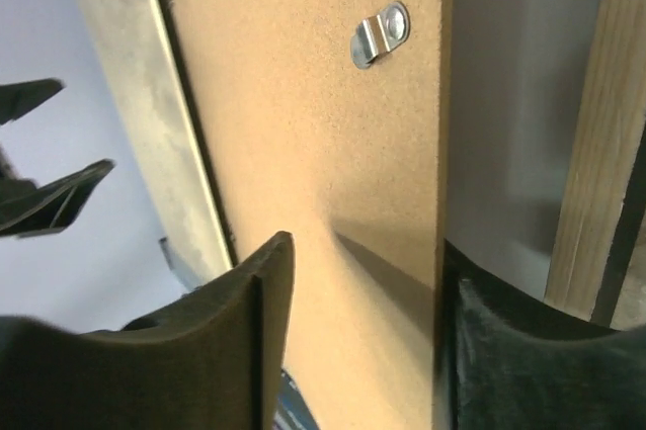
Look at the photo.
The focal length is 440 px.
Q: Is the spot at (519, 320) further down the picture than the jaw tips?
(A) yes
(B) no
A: (A) yes
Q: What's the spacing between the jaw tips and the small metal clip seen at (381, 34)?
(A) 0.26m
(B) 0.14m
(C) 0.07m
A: (C) 0.07m
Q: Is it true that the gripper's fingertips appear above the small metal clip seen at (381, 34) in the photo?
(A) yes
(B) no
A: (B) no
